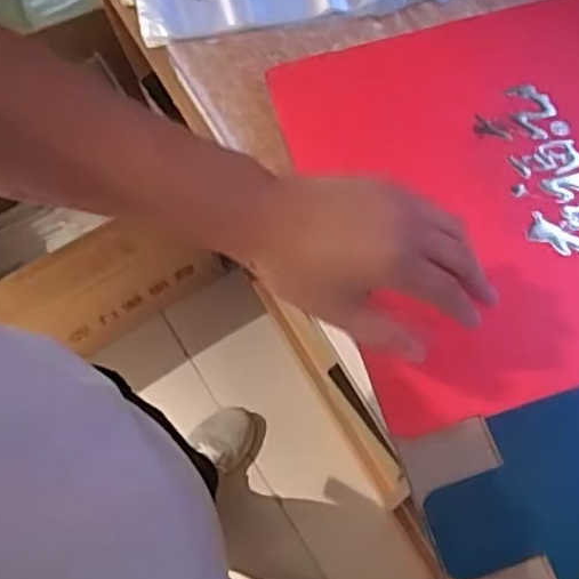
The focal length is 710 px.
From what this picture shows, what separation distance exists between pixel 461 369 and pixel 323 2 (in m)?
0.36

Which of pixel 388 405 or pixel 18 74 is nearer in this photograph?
pixel 18 74

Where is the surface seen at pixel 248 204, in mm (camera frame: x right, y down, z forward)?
(-18, -41, 365)

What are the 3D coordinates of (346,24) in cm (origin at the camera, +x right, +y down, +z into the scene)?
(5.4, -22.7, 62.2)

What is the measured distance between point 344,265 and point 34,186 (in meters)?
0.15

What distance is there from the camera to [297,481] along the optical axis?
128.9 centimetres

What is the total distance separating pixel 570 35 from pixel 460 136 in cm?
14.5

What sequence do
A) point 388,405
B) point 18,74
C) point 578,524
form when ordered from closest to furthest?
point 18,74 → point 578,524 → point 388,405

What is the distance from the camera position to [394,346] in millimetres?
383

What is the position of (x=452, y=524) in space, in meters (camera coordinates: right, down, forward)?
(0.094, 0.134, 0.388)

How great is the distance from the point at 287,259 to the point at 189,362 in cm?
104.4

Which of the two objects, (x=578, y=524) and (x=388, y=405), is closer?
(x=578, y=524)

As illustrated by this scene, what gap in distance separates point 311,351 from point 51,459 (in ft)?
2.18

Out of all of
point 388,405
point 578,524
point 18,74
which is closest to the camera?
point 18,74

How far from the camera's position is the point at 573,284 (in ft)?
1.51

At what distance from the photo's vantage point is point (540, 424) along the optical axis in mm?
413

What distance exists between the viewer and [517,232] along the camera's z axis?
490 mm

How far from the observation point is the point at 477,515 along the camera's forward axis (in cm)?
38.9

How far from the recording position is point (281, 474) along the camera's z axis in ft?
4.25

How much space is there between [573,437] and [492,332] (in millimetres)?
83

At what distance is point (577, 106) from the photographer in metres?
0.55

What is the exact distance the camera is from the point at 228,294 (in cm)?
136.7
